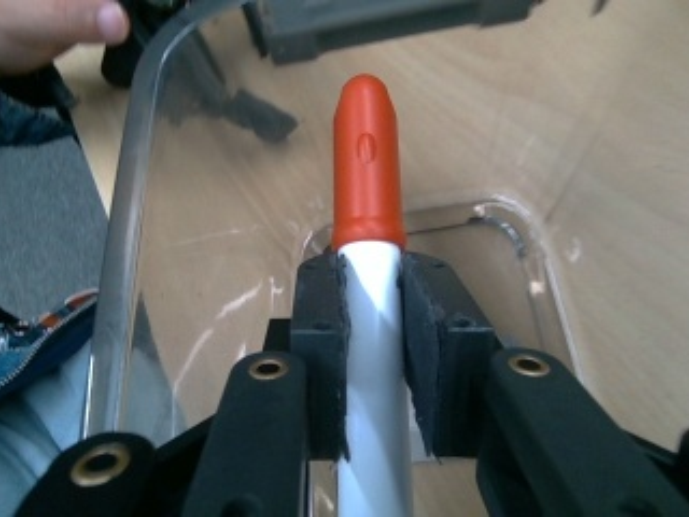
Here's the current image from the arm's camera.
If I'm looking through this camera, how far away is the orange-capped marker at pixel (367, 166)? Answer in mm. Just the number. 114
